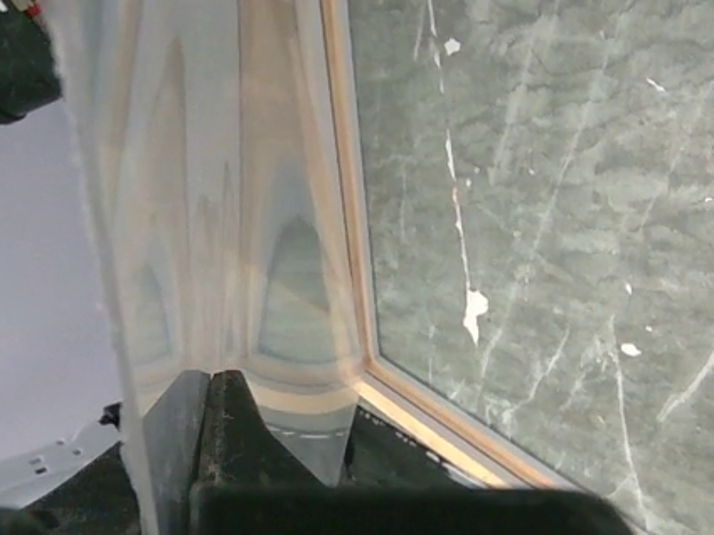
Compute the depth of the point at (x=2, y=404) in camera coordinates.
About 76 centimetres from the camera.
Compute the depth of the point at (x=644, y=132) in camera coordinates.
About 27 centimetres from the camera.
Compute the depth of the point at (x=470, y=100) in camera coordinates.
About 32 centimetres from the camera.
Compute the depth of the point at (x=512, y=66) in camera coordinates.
About 29 centimetres from the camera.
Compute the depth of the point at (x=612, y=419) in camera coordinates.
About 34 centimetres from the camera.
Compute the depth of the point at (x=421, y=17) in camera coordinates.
About 32 centimetres from the camera.
